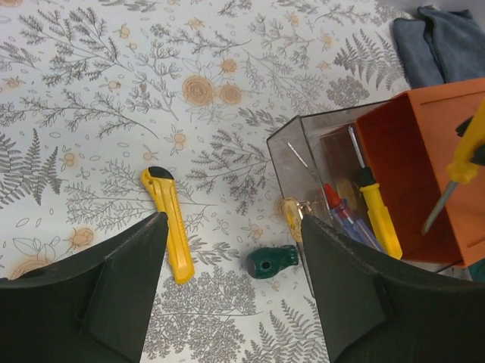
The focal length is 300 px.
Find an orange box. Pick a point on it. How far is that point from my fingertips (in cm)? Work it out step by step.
Where the fingertips would meet: at (233, 220), depth: about 14.9 cm
Orange box: at (410, 139), depth: about 33.4 cm
Ahead = object depth - fingertip depth = 33.4 - 14.9 = 18.5 cm
Right of the fingertips: about 19.8 cm
Down from the fingertips: about -6.9 cm
Straight-line distance = sqrt(ahead^2 + right^2 + down^2) = sqrt(18.5^2 + 19.8^2 + (-6.9)^2) = 28.0 cm
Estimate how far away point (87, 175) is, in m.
0.306
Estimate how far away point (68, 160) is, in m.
0.303
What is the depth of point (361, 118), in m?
0.320
